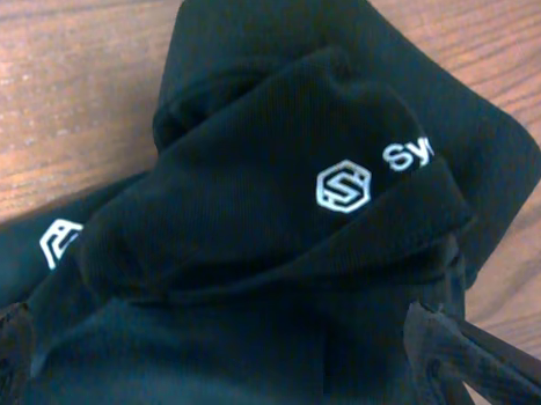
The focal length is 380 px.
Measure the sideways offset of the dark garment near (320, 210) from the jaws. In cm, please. 4.2 cm right to line up with the dark garment near (320, 210).
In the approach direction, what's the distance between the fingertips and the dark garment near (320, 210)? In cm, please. Approximately 6.5 cm.
